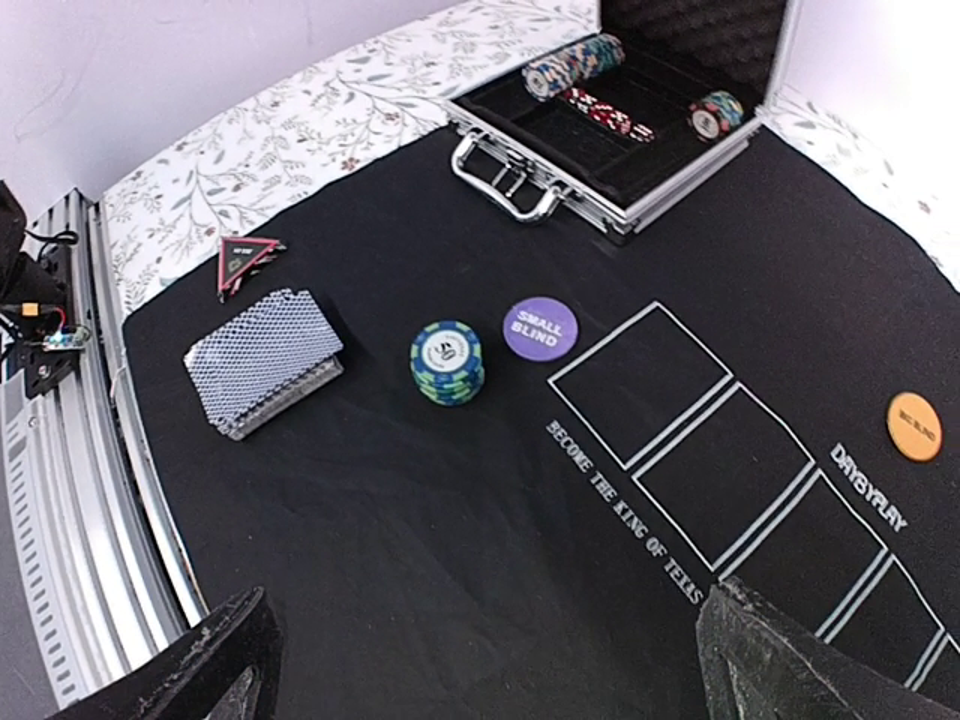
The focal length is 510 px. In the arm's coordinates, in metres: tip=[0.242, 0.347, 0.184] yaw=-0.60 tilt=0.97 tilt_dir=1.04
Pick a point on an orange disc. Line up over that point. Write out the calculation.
Orange disc: pixel (915, 428)
Where the gripper would land: (520, 621)
Error right in the image ≈ 0.278 m
Error up in the image ≈ 0.082 m
Image right, in the arm's axes = (cos(yaw), sin(yaw)) = (cos(-0.60), sin(-0.60)) = (0.825, -0.565)
Image up, in the arm's axes = (-sin(yaw), cos(yaw)) = (0.565, 0.825)
Move = error right · image right + error up · image up = 0.278 · (0.825, -0.565) + 0.082 · (0.565, 0.825) = (0.276, -0.089) m
Goal = tip + move = (0.242, 0.347) + (0.276, -0.089) = (0.518, 0.258) m
Distance to move = √(0.276² + (-0.089)²) = 0.290 m
Lined up before moving (within 0.02 m)? 0.290 ≥ 0.02, so no
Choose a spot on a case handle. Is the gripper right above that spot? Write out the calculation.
Case handle: pixel (555, 194)
Where the gripper would land: (520, 621)
Error right in the image ≈ 0.040 m
Error up in the image ≈ 0.275 m
Image right, in the arm's axes = (cos(yaw), sin(yaw)) = (cos(-0.60), sin(-0.60)) = (0.825, -0.565)
Image up, in the arm's axes = (-sin(yaw), cos(yaw)) = (0.565, 0.825)
Move = error right · image right + error up · image up = 0.040 · (0.825, -0.565) + 0.275 · (0.565, 0.825) = (0.188, 0.204) m
Goal = tip + move = (0.242, 0.347) + (0.188, 0.204) = (0.430, 0.551) m
Distance to move = √(0.188² + 0.204²) = 0.277 m
Lined up (within 0.02 m)? 0.277 ≥ 0.02, so no
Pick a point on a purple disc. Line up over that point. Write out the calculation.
Purple disc: pixel (537, 323)
Where the gripper would land: (520, 621)
Error right in the image ≈ 0.019 m
Error up in the image ≈ 0.180 m
Image right, in the arm's axes = (cos(yaw), sin(yaw)) = (cos(-0.60), sin(-0.60)) = (0.825, -0.565)
Image up, in the arm's axes = (-sin(yaw), cos(yaw)) = (0.565, 0.825)
Move = error right · image right + error up · image up = 0.019 · (0.825, -0.565) + 0.180 · (0.565, 0.825) = (0.117, 0.138) m
Goal = tip + move = (0.242, 0.347) + (0.117, 0.138) = (0.359, 0.485) m
Distance to move = √(0.117² + 0.138²) = 0.181 m
Lined up before moving (within 0.02 m)? 0.181 ≥ 0.02, so no
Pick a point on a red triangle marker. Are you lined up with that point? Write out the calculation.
Red triangle marker: pixel (245, 255)
Where the gripper would land: (520, 621)
Error right in the image ≈ -0.204 m
Error up in the image ≈ 0.257 m
Image right, in the arm's axes = (cos(yaw), sin(yaw)) = (cos(-0.60), sin(-0.60)) = (0.825, -0.565)
Image up, in the arm's axes = (-sin(yaw), cos(yaw)) = (0.565, 0.825)
Move = error right · image right + error up · image up = -0.204 · (0.825, -0.565) + 0.257 · (0.565, 0.825) = (-0.023, 0.327) m
Goal = tip + move = (0.242, 0.347) + (-0.023, 0.327) = (0.219, 0.674) m
Distance to move = √((-0.023)² + 0.327²) = 0.328 m
Lined up (within 0.02 m)? 0.328 ≥ 0.02, so no
